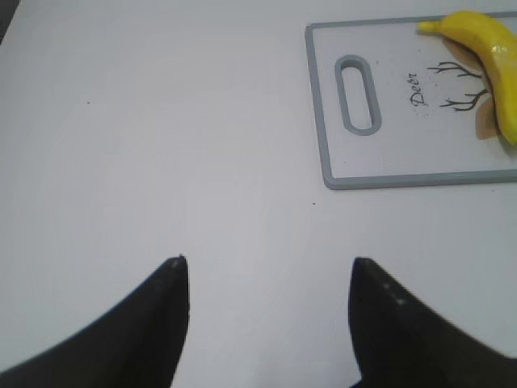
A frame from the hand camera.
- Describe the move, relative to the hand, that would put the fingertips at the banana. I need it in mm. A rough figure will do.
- 228 mm to the right, 75 mm up, 366 mm forward
